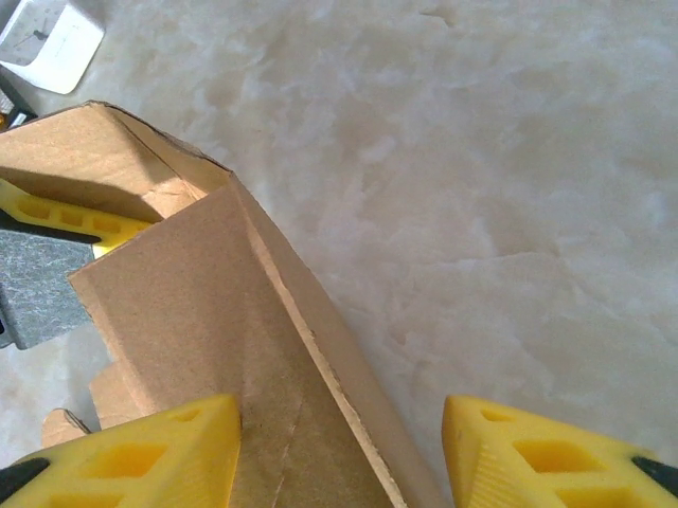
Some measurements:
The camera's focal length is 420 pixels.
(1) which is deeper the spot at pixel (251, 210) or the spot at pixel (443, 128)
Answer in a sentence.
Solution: Comparing the spot at pixel (443, 128) and the spot at pixel (251, 210), the more distant object is the spot at pixel (443, 128).
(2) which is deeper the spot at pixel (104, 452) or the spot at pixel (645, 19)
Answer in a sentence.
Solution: Comparing the spot at pixel (645, 19) and the spot at pixel (104, 452), the more distant object is the spot at pixel (645, 19).
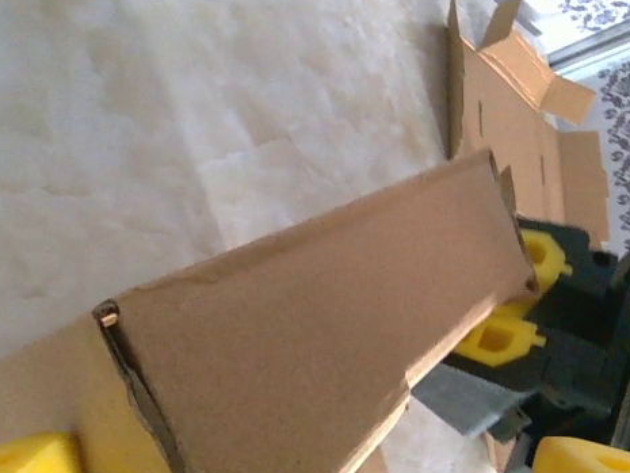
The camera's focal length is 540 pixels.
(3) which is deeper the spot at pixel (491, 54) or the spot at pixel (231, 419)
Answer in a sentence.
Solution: Comparing the spot at pixel (231, 419) and the spot at pixel (491, 54), the more distant object is the spot at pixel (491, 54).
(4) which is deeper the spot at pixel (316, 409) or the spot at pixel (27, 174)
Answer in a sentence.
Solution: Comparing the spot at pixel (27, 174) and the spot at pixel (316, 409), the more distant object is the spot at pixel (27, 174).
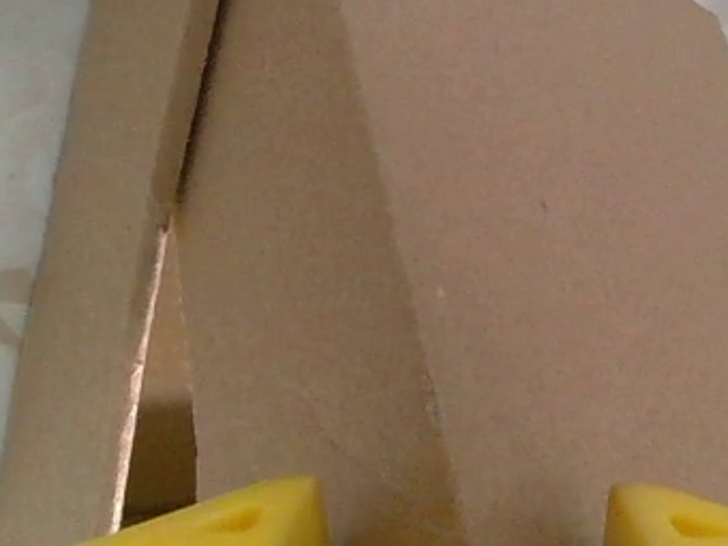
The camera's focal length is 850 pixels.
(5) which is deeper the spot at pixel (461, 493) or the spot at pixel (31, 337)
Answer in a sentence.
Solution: Comparing the spot at pixel (31, 337) and the spot at pixel (461, 493), the more distant object is the spot at pixel (31, 337).
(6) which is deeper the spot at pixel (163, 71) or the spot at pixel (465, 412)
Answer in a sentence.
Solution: Comparing the spot at pixel (465, 412) and the spot at pixel (163, 71), the more distant object is the spot at pixel (163, 71).
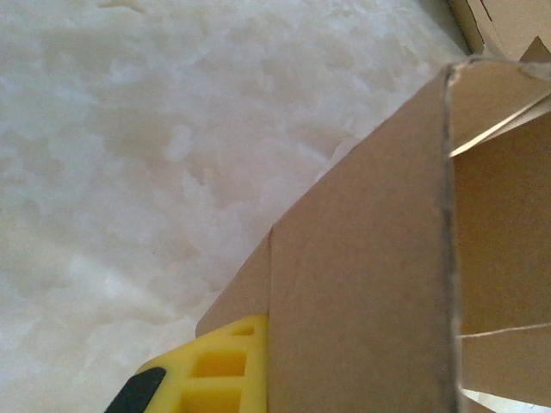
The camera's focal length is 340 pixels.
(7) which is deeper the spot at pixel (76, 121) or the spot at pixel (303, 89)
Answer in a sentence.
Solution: Comparing the spot at pixel (303, 89) and the spot at pixel (76, 121), the more distant object is the spot at pixel (303, 89).
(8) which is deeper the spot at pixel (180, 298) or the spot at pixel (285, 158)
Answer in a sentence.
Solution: Comparing the spot at pixel (285, 158) and the spot at pixel (180, 298), the more distant object is the spot at pixel (285, 158).
